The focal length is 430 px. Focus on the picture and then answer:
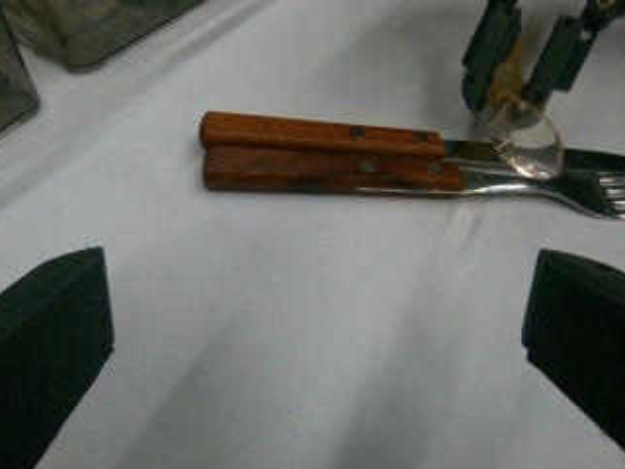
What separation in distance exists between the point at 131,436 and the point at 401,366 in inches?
3.08

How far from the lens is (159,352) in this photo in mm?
121

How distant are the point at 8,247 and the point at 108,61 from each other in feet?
0.36

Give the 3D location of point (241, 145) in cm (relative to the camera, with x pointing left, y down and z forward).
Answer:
(2.8, -3.5, 16.3)

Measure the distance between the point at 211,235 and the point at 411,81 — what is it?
0.14m

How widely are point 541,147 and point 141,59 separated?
7.14 inches

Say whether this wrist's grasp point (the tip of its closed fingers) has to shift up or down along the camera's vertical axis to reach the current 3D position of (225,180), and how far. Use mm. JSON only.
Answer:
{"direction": "up", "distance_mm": 27}

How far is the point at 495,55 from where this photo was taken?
0.559 ft

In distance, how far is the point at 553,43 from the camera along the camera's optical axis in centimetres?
16.3

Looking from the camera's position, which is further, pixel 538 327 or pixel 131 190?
pixel 131 190

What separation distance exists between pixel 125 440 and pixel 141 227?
69mm

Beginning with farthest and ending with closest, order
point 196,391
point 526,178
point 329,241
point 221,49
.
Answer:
point 221,49 > point 526,178 > point 329,241 > point 196,391

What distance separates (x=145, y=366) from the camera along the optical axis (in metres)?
0.12

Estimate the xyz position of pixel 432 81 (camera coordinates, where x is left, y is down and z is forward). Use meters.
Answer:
(-0.061, -0.079, 0.222)

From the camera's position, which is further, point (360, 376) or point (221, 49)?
point (221, 49)

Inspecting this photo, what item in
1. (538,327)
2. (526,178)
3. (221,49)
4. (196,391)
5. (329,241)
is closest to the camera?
(538,327)

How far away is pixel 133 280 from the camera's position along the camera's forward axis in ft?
0.44

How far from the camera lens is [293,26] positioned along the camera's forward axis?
0.783ft

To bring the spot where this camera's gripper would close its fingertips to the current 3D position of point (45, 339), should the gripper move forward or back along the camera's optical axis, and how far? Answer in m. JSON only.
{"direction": "back", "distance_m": 0.052}

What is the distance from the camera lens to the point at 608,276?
0.07 metres

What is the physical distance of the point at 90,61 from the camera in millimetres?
190

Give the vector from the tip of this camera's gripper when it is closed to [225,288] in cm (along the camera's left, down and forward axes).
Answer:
(2.9, 1.0, 2.2)

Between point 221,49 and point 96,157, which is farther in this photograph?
point 221,49

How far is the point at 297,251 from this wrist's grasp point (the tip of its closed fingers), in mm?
36

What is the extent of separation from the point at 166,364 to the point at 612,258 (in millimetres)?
163

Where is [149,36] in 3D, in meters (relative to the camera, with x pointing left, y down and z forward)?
(0.085, -0.103, 0.214)

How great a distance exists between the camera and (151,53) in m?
0.21
